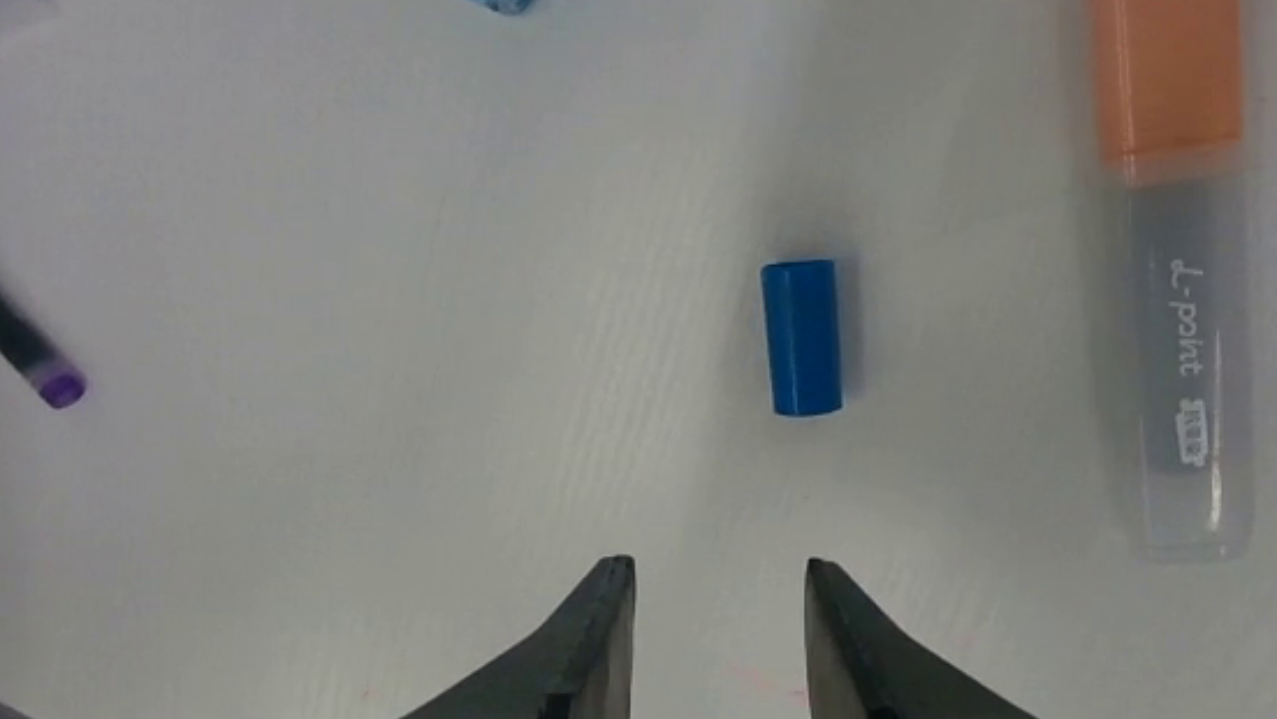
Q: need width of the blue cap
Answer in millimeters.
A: 15 mm
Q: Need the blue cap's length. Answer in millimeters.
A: 32 mm
